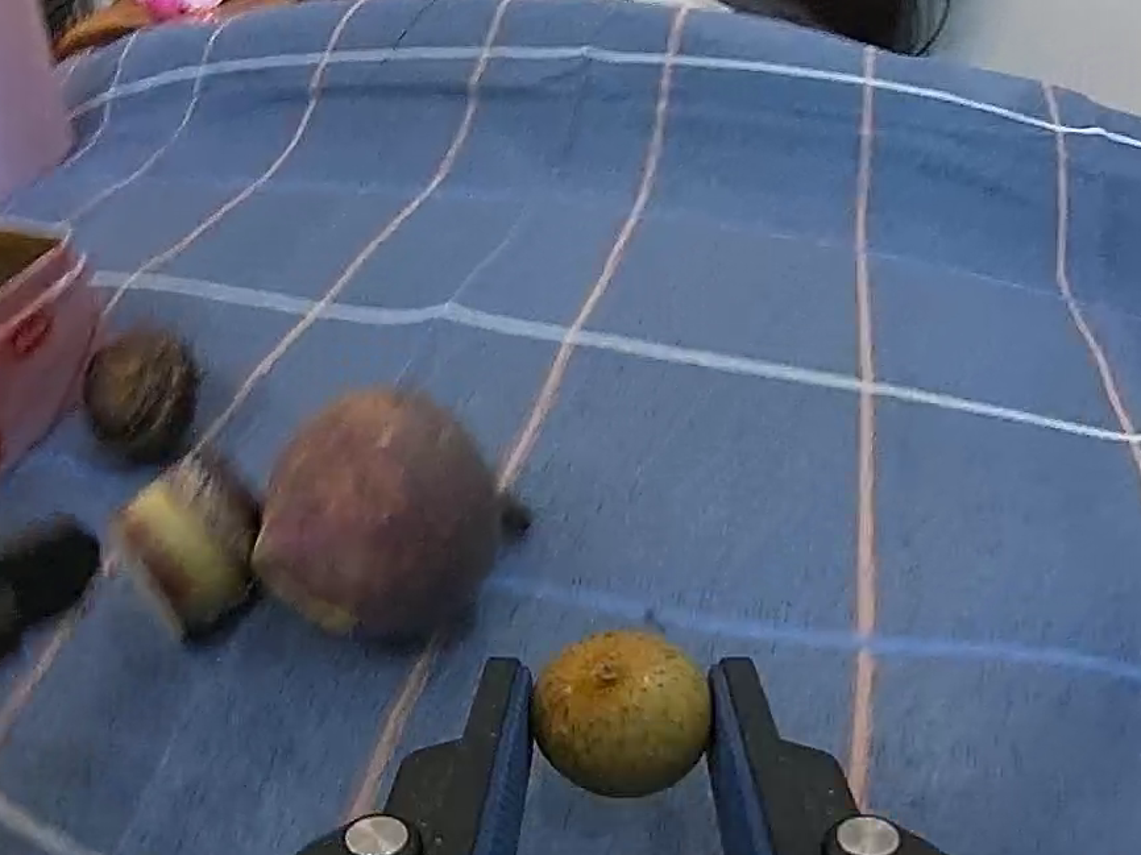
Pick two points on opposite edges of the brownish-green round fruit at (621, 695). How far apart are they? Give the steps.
True span ≈ 2.3 cm
Edges: (621, 631), (621, 796)
Apparent span = 796 − 631 = 165 px
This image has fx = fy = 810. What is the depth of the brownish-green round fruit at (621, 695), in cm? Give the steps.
Distance = focal length × true span ÷ apparent span = 810 × 2.3 ÷ 165 = 11.3 cm
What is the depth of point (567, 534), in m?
0.19
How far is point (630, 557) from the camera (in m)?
0.18
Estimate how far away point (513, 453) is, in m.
0.21
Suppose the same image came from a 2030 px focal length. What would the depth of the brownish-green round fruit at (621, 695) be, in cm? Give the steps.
Distance = focal length × true span ÷ apparent span = 2030 × 2.3 ÷ 165 = 28.3 cm
